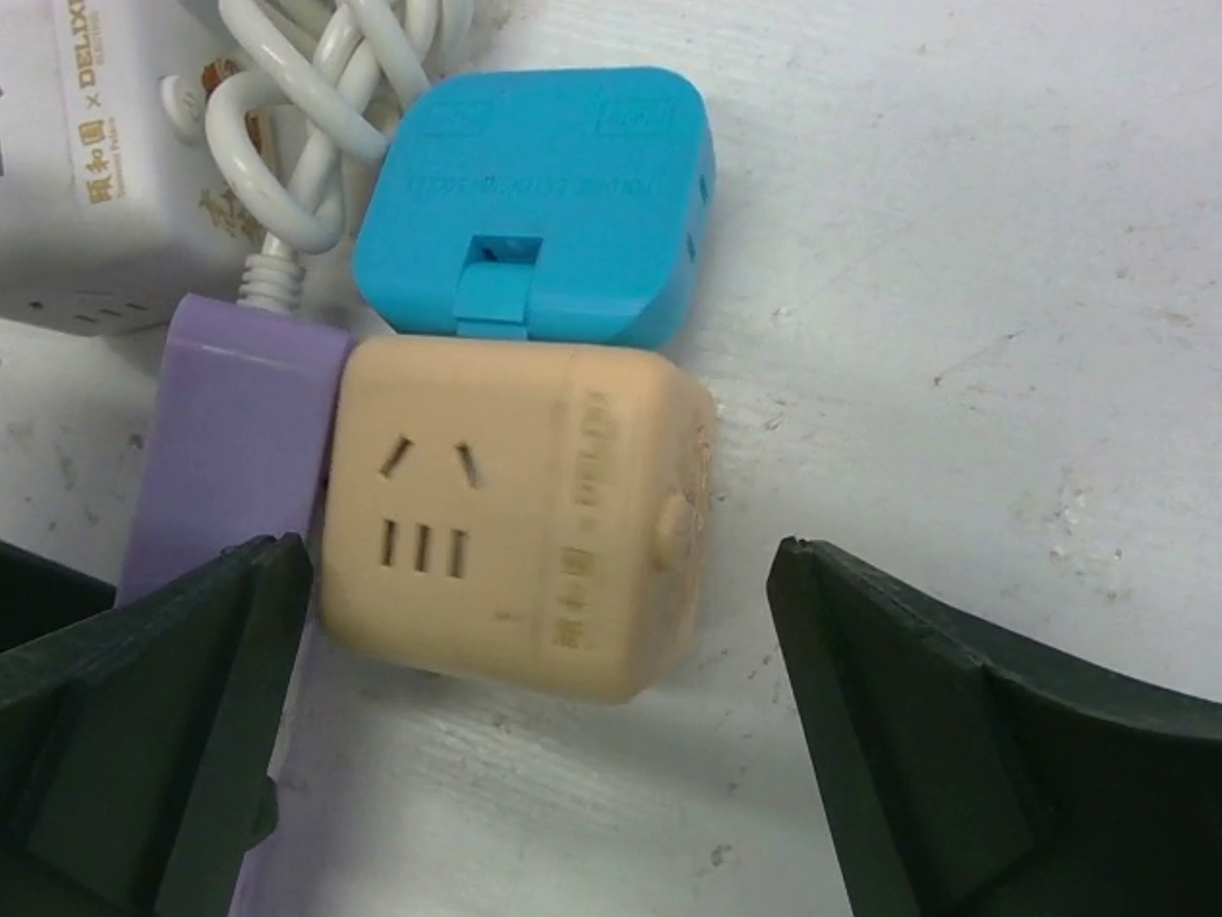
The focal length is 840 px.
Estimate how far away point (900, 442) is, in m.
0.183
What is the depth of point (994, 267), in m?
0.181
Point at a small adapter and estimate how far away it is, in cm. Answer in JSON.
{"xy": [66, 215], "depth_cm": 15.1}
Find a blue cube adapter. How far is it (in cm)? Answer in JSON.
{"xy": [532, 225], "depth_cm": 15.4}
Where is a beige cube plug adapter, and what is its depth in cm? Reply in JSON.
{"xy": [521, 451], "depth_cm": 13.6}
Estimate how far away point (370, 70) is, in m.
0.174
